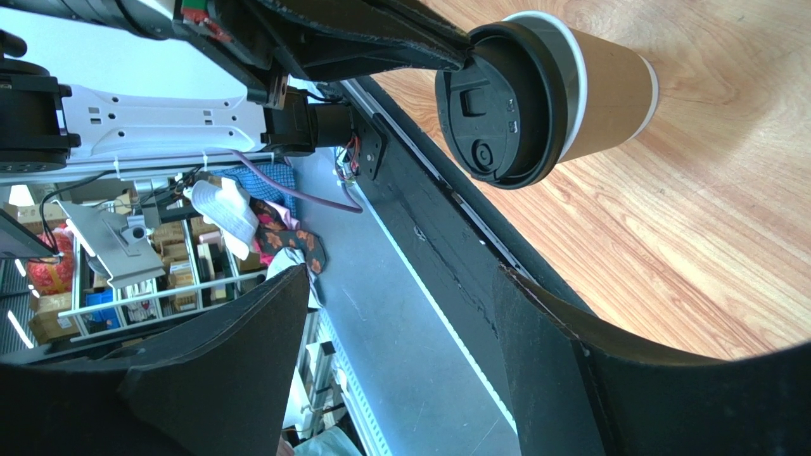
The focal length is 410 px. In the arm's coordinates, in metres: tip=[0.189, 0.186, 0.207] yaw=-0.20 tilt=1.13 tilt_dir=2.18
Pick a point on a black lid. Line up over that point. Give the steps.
Black lid: at (502, 97)
Spot straight below the gripper: (670, 215)
Offset right in the image ≈ -0.026 m
Offset up in the image ≈ 0.067 m
Image right, in the arm's axes = (cos(yaw), sin(yaw)) = (cos(-0.20), sin(-0.20)) = (0.980, -0.199)
Image up, in the arm's axes = (-sin(yaw), cos(yaw)) = (0.199, 0.980)
Move = offset right × image right + offset up × image up = -0.026 × (0.980, -0.199) + 0.067 × (0.199, 0.980) = (-0.012, 0.071) m
Goal = tip + move = (0.189, 0.186) + (-0.012, 0.071) = (0.177, 0.257) m
Length of the move = √((-0.012)² + 0.071²) = 0.072 m
Lined up before moving (within 0.02 m)? 0.072 ≥ 0.02, so no
